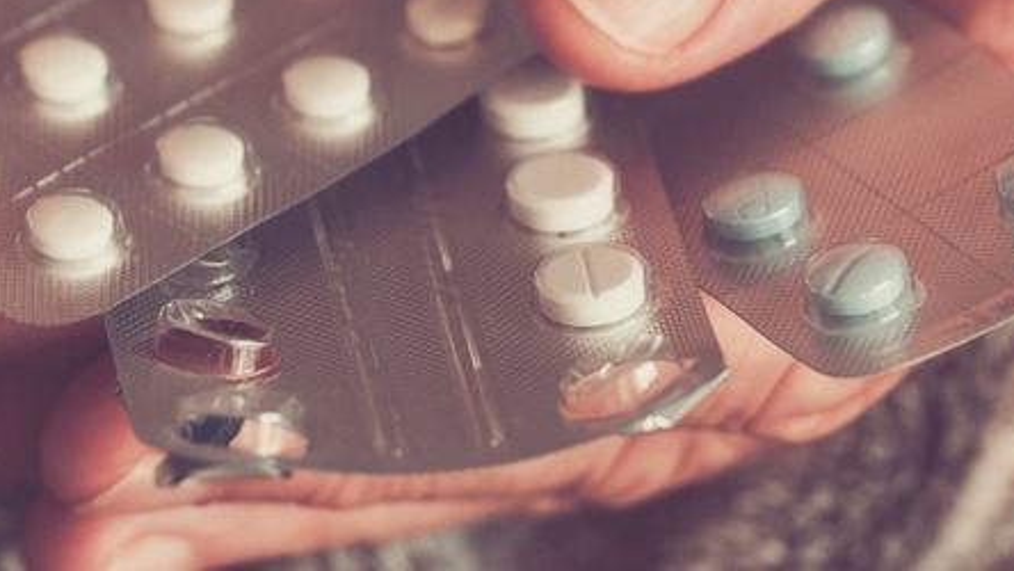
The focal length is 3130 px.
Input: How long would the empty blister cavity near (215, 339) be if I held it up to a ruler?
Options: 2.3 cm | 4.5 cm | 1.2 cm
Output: 1.2 cm
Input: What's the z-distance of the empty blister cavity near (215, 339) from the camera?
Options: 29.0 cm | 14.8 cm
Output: 29.0 cm
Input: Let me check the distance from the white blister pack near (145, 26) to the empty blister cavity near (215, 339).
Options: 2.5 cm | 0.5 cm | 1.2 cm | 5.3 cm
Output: 5.3 cm
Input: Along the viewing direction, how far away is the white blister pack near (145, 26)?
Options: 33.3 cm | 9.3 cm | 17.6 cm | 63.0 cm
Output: 33.3 cm
